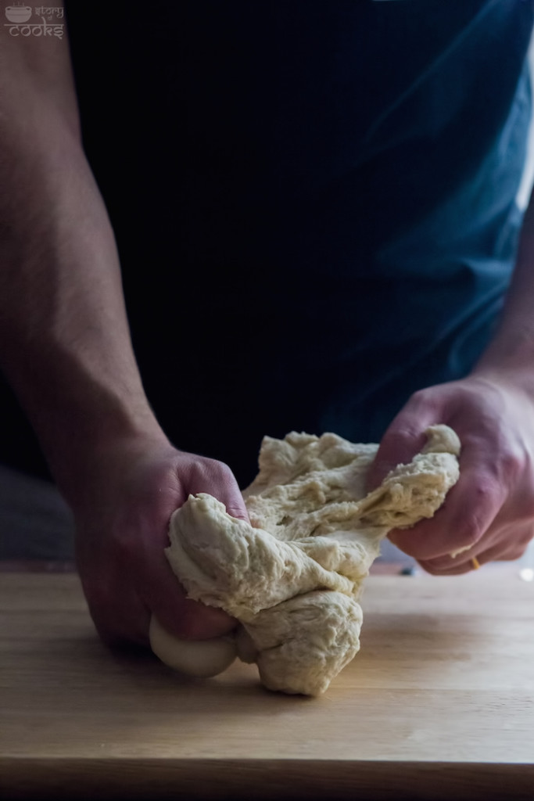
Question: Is it the spot at pixel (358, 278) or the raw bread dough at (305, 547) that's farther from the camera?
Answer: The spot at pixel (358, 278).

Question: Which one is closer up, the spot at pixel (384, 273) or the spot at pixel (101, 570)?
Answer: The spot at pixel (101, 570).

Question: Determine whether the spot at pixel (365, 390) is positioned at a distance of less than 190 cm from the camera. Answer yes or no.
Answer: Yes.

